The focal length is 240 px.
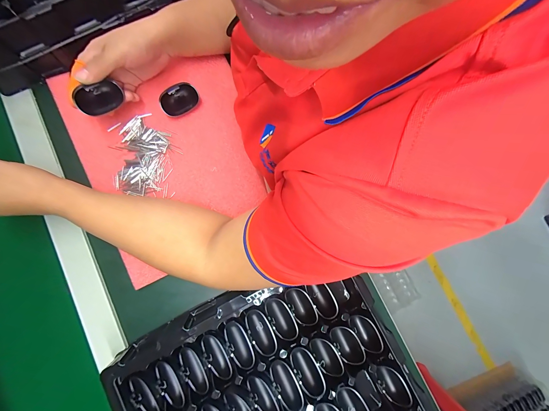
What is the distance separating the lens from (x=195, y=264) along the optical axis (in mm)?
269

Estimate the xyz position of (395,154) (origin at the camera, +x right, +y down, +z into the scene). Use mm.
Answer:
(59, -25, 116)

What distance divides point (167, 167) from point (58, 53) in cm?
23.1

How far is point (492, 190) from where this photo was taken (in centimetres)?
10.7

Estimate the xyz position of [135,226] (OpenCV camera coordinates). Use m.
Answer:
(-0.167, 0.025, 0.286)

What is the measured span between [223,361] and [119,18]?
20.31 inches

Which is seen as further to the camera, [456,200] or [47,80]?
[47,80]

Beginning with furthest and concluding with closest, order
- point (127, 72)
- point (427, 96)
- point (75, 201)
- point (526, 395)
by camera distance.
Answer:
1. point (526, 395)
2. point (127, 72)
3. point (75, 201)
4. point (427, 96)

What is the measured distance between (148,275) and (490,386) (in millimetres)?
1479

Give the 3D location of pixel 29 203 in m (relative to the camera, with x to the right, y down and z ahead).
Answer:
(-0.274, -0.002, 0.267)

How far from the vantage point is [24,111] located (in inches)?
14.43

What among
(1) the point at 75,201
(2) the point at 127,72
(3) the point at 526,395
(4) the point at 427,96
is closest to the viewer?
(4) the point at 427,96

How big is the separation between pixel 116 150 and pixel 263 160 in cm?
24.9

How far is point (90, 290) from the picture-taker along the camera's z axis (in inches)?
13.04

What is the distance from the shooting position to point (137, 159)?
1.160ft

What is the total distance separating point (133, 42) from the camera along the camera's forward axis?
30.2cm

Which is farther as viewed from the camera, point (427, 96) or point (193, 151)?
point (193, 151)

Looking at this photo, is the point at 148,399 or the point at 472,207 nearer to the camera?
the point at 472,207

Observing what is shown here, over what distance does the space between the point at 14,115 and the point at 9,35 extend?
110 millimetres

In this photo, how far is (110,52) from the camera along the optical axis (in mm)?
300

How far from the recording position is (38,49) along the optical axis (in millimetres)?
332

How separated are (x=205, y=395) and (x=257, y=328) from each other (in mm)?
95

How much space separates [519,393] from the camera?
0.97 m
